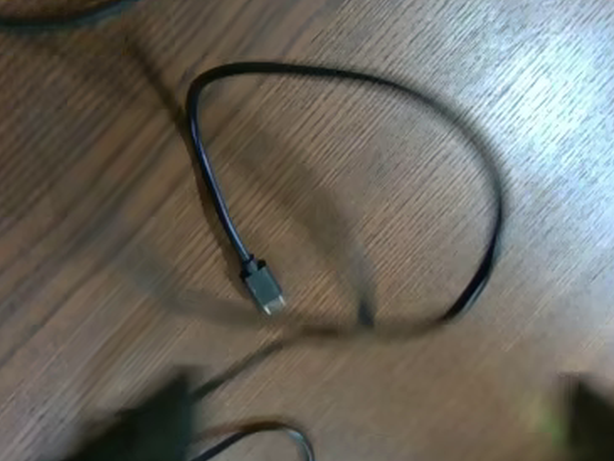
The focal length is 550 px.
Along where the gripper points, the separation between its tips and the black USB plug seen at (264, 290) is 9.8 centimetres.
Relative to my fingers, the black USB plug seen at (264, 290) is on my left.
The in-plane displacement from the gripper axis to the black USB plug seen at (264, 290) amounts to 4.5 centimetres to the left and 4.6 centimetres down.
